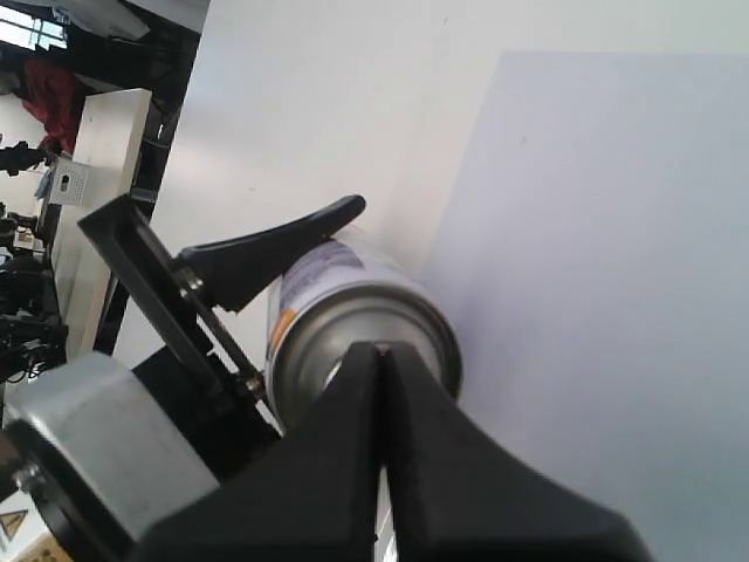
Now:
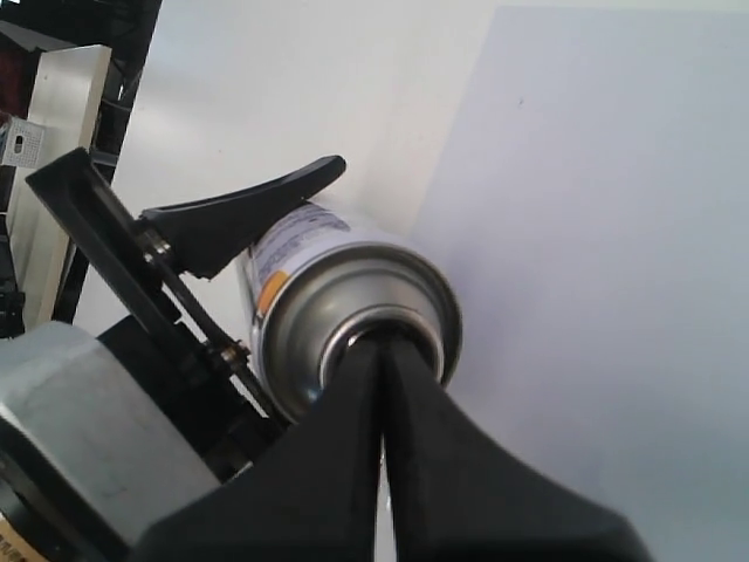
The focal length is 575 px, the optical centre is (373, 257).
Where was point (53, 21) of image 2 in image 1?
[97, 66]
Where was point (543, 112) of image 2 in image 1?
[549, 152]
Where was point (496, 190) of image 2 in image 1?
[508, 224]
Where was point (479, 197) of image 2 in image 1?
[491, 231]
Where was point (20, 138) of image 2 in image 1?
[66, 178]
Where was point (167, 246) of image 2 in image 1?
[200, 282]
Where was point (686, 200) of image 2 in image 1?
[683, 234]
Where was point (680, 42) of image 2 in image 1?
[674, 86]
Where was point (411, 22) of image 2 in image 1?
[427, 68]
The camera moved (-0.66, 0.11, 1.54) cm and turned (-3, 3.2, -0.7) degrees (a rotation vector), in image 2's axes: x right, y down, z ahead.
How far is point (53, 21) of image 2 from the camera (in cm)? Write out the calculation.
In image 1: (97, 66)
Lens distortion: small
With the camera's turn undone = (97, 66) rotated by (3, -3.2, 0.7) degrees = (53, 22)
Disparity in y = 22 - 21 = 1 px, too small to triangulate
Depth by eye ~ 317.1 cm
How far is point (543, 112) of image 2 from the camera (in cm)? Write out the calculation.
In image 1: (549, 152)
Lens distortion: small
With the camera's turn undone = (549, 152) rotated by (3, -3.2, 0.7) degrees = (518, 124)
Disparity in x = 518 - 543 = -25 px
Pixels from centre = 518 - 373 = 145 px
Depth = (focal length * move right - pixels from centre * move ahead) / disparity = (575 * (-0.66) - 145 * 1.54) / (-25) = (-379.5 - 223.3) / (-25) = -602.8 / (-25) = 24.1 cm
